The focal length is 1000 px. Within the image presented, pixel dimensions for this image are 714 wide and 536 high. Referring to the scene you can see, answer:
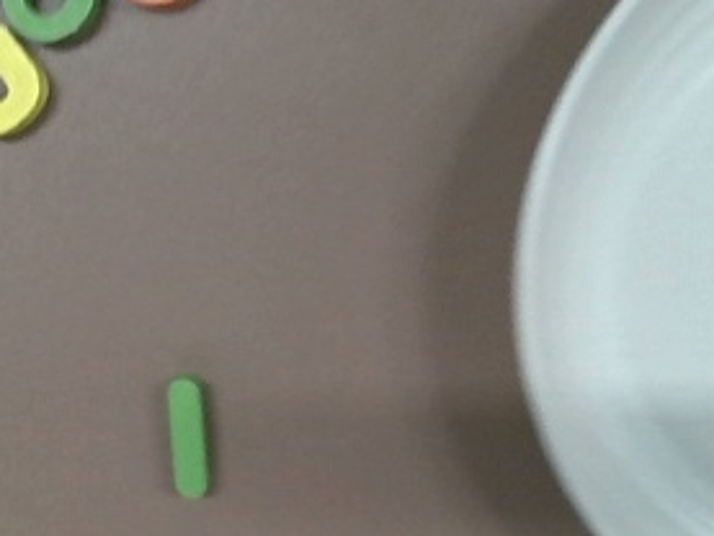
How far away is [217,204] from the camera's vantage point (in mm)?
258

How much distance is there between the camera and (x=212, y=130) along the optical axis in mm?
257

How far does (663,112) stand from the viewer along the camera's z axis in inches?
9.84

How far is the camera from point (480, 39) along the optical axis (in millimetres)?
257

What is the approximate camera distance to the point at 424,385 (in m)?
0.263

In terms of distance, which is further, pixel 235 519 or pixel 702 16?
pixel 235 519

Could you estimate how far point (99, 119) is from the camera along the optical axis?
10.06 inches

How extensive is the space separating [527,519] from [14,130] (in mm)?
168

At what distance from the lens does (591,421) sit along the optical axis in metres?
0.250

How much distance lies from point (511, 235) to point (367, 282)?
0.038 m

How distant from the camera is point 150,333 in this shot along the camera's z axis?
26.0 centimetres

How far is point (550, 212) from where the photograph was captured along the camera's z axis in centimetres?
23.6

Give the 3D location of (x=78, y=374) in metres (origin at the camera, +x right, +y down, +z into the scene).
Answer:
(-0.075, 0.029, 0.260)

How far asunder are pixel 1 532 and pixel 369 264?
0.126m

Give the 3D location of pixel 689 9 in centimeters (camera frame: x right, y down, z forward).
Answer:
(7.4, -5.8, 24.1)

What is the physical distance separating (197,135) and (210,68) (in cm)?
1.7

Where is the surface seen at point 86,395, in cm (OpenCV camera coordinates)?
(-7.3, 3.4, 26.1)

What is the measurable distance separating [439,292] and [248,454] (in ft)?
0.216

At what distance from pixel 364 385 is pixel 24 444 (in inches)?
3.70
